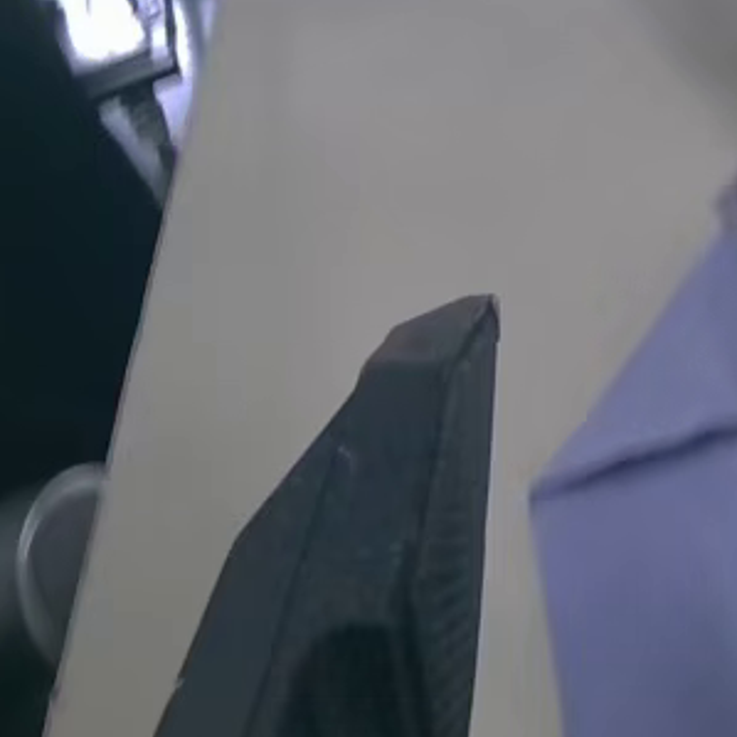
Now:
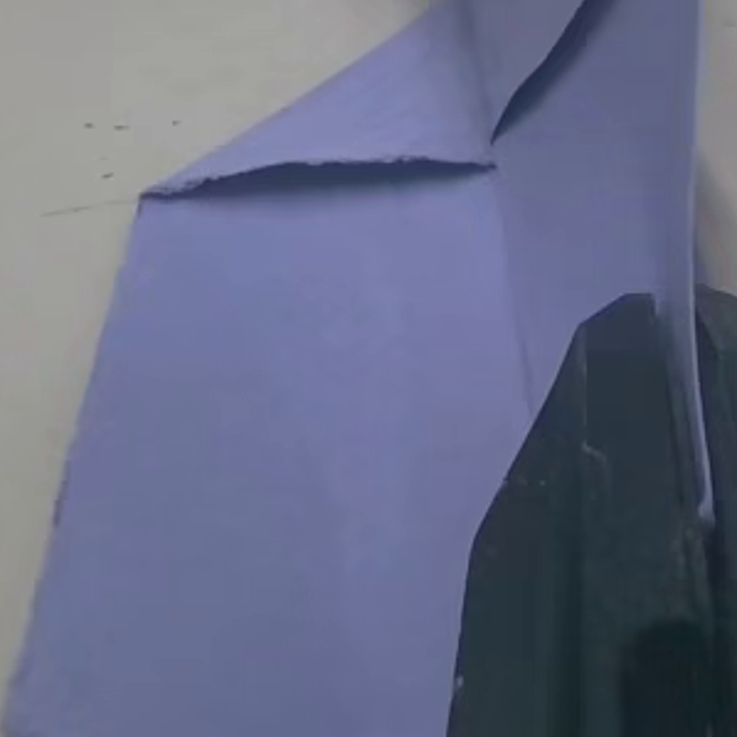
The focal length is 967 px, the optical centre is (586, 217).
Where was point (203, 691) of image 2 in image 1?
out of view
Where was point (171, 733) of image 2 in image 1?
out of view
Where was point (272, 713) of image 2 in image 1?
out of view
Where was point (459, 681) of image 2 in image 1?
on the gripper
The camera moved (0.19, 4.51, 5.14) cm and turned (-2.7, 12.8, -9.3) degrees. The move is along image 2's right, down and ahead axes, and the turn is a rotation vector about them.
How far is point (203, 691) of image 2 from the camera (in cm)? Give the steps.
Match in image 1: out of view, so can't triangulate
Depth ≈ 8.5 cm
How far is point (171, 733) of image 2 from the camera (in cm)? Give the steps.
Match in image 1: out of view, so can't triangulate
Depth ≈ 8.2 cm
